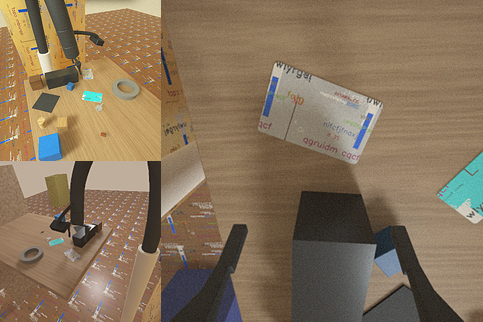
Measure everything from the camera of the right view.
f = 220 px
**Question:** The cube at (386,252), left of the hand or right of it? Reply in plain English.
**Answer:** Confirmed: right.

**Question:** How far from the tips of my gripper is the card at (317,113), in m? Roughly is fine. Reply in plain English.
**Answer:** About 0.08 m straight-line.

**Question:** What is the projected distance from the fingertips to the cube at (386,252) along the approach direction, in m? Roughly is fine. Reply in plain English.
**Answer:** 0.02 m ahead.

